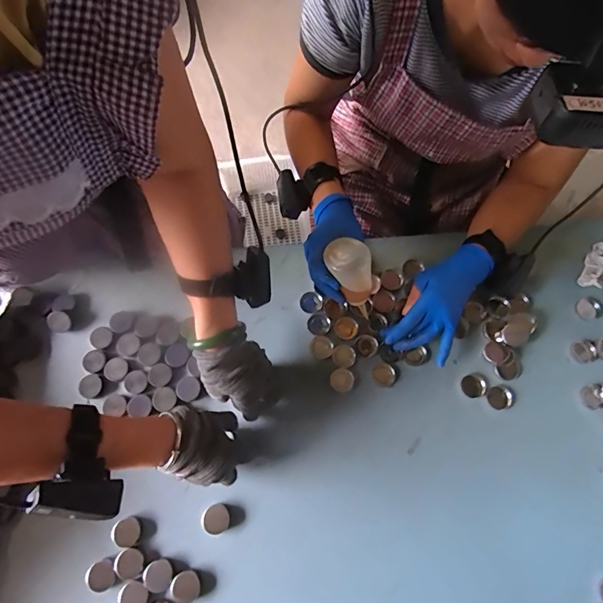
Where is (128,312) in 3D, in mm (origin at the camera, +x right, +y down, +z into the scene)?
(-254, 15, 583)

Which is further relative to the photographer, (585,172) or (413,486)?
(585,172)

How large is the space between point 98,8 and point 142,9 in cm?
2.2

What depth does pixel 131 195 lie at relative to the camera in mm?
470

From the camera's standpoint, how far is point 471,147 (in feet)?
1.826

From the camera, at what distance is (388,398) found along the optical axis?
22.81 inches

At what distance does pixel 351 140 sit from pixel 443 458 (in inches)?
21.94

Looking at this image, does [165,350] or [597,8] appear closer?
[597,8]

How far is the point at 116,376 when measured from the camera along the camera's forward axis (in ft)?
1.827

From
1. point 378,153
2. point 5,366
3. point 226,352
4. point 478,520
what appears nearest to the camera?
point 226,352

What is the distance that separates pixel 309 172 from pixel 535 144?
329mm

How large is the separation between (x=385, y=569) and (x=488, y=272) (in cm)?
41.9

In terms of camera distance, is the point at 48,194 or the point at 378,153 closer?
the point at 48,194

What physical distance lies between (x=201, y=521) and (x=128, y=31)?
1.707 ft

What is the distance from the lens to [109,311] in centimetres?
58.6

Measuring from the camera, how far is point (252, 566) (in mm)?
497

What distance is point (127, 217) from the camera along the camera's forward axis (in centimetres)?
49.0

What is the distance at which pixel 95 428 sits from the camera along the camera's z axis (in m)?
0.381

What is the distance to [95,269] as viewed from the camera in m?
0.604

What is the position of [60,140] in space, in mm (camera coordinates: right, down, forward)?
(-150, -100, 246)

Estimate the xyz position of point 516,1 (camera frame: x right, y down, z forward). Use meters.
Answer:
(0.148, -0.206, 0.272)

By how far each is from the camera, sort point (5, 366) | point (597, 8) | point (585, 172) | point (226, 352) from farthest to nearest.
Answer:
1. point (585, 172)
2. point (5, 366)
3. point (226, 352)
4. point (597, 8)

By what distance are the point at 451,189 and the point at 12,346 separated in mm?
751
